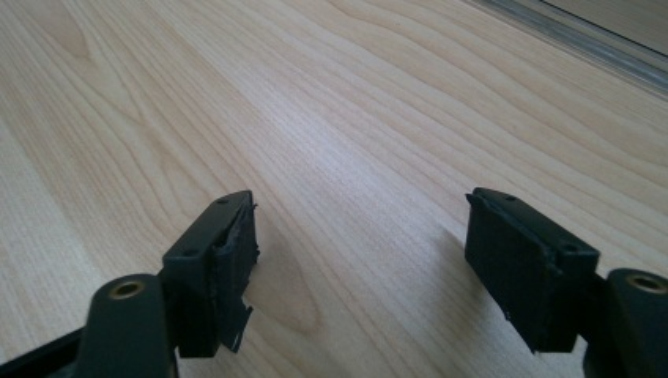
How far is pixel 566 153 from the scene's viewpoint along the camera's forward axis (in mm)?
125

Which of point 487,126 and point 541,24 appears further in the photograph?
point 541,24

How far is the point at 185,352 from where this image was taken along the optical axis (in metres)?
0.066

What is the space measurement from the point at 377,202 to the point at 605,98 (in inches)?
4.25

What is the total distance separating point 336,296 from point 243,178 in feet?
0.171

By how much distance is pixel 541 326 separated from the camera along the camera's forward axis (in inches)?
2.53

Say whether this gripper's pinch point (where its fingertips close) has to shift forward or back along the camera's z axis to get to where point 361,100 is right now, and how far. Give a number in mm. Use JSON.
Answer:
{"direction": "forward", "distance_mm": 27}

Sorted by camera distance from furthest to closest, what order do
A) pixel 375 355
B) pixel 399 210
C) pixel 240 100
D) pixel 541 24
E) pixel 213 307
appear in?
pixel 541 24
pixel 240 100
pixel 399 210
pixel 375 355
pixel 213 307

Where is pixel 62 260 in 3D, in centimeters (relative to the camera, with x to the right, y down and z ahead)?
(-8.4, 2.2, 10.5)

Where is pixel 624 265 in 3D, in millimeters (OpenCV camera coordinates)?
(89, 23, 104)

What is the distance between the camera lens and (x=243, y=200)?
0.083 meters

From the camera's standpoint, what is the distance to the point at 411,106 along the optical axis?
0.450 feet

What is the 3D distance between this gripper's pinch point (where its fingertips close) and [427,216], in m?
0.022

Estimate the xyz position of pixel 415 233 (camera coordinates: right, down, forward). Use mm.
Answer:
(26, 14, 110)

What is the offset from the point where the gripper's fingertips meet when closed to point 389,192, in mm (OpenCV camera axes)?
(10, -5, 5)

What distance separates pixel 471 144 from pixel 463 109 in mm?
17

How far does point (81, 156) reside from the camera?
126 mm

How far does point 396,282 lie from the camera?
10.2cm

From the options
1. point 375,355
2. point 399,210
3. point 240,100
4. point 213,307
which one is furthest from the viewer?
point 240,100

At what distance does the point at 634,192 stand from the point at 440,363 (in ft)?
0.298

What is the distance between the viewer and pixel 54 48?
0.157 meters

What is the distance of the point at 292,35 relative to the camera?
0.161m

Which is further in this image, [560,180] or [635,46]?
[635,46]

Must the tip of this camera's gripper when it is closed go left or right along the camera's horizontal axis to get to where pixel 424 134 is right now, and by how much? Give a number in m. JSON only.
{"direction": "right", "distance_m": 0.026}

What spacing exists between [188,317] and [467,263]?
0.080m

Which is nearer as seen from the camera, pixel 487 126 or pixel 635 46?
pixel 487 126

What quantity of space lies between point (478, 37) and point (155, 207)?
0.510ft
